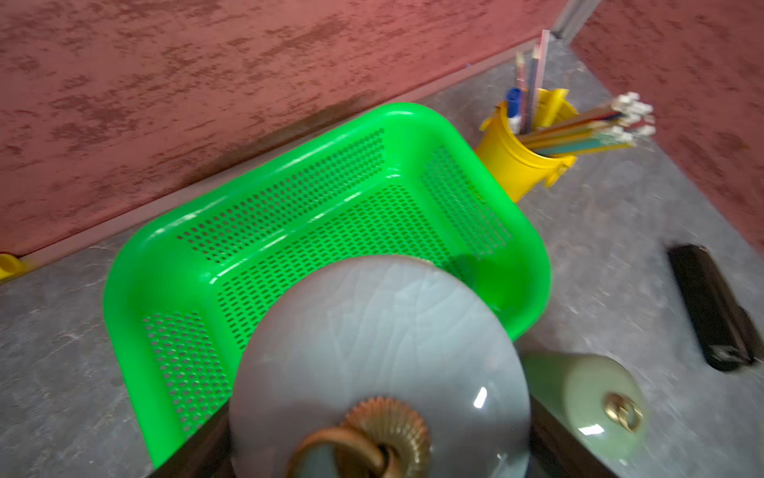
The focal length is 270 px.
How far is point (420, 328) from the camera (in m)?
0.068
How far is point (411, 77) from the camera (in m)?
0.454
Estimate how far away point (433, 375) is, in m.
0.064
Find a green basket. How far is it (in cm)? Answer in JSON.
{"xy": [388, 186], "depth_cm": 38.8}
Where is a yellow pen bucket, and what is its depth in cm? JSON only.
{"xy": [518, 168], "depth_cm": 31.6}
